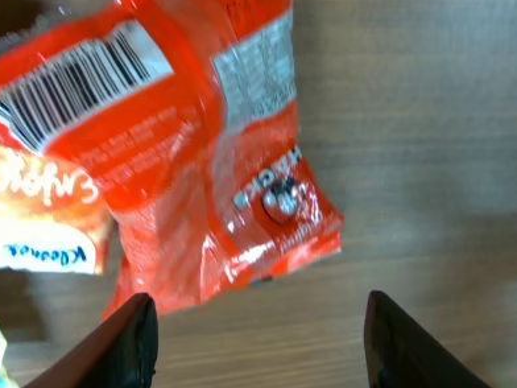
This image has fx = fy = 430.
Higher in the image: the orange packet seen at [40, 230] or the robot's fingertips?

the orange packet seen at [40, 230]

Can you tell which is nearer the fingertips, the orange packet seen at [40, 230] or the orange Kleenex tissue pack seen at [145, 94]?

orange Kleenex tissue pack

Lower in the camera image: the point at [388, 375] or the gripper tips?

the point at [388, 375]

